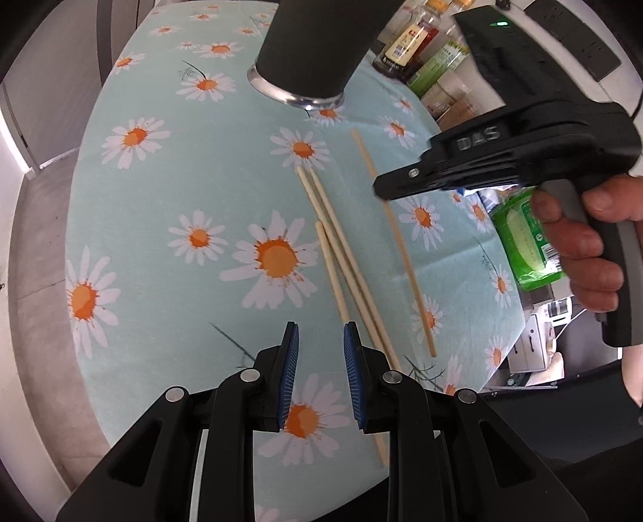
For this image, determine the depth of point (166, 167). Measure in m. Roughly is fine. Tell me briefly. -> It's 0.15 m away.
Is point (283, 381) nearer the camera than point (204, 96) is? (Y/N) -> Y
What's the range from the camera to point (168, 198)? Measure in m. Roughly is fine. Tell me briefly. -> It's about 0.14 m away.
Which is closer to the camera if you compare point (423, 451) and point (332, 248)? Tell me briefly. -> That would be point (423, 451).
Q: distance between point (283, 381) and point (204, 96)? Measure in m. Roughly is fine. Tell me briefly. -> Somewhere around 0.25 m.
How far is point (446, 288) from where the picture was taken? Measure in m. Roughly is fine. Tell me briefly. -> Roughly 0.22 m.
